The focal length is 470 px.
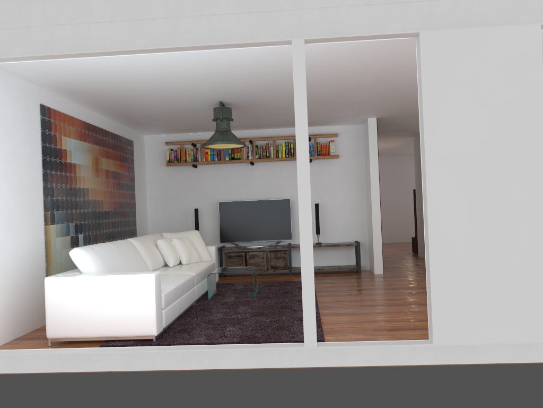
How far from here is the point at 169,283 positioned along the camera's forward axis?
4751 millimetres

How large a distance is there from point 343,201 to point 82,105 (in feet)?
14.4

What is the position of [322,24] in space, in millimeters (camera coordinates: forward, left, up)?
(3298, -355, 1255)

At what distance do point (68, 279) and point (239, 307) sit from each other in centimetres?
191

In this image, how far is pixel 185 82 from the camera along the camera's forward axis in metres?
5.04

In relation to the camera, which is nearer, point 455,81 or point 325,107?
point 455,81

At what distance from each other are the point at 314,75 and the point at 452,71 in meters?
2.04

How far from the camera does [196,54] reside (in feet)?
13.7

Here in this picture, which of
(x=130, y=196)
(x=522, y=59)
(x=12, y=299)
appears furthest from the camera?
(x=130, y=196)

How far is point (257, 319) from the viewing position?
15.4 feet

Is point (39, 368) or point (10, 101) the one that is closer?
point (39, 368)

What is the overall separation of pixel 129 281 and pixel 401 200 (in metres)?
10.8

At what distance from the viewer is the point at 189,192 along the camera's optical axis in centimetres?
829

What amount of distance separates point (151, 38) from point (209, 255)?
387 centimetres

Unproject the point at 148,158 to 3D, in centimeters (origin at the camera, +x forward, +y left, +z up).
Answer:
(834, 219, 80)

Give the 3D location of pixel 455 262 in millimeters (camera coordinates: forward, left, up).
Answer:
(3133, -1228, -387)

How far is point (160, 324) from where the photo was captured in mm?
4129

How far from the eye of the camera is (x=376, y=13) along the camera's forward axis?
10.7 ft

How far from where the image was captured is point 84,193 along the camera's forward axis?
590cm

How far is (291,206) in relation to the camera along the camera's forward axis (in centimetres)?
818

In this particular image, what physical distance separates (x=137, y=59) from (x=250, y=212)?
414cm

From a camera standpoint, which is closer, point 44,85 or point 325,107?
point 44,85

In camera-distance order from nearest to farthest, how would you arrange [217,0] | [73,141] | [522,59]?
[522,59] → [217,0] → [73,141]
